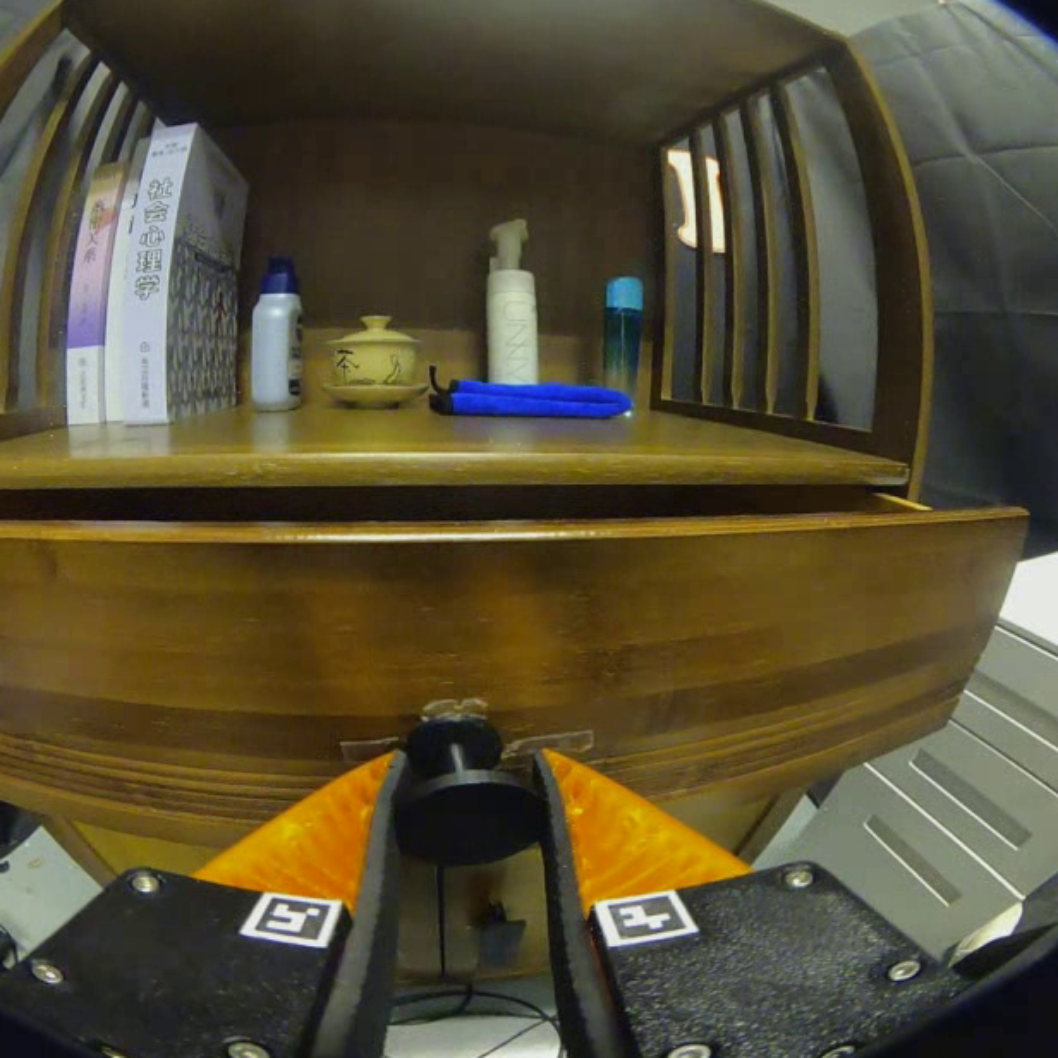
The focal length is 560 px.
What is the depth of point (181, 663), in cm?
13.2
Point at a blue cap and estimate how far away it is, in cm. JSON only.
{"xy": [280, 277], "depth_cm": 36.9}
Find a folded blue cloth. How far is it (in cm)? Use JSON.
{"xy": [536, 401], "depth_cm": 38.1}
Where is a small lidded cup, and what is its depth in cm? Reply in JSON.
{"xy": [373, 361], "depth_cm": 39.9}
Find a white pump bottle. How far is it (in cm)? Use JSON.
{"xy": [509, 308], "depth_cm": 43.7}
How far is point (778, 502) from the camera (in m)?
0.25
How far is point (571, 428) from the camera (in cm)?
32.4
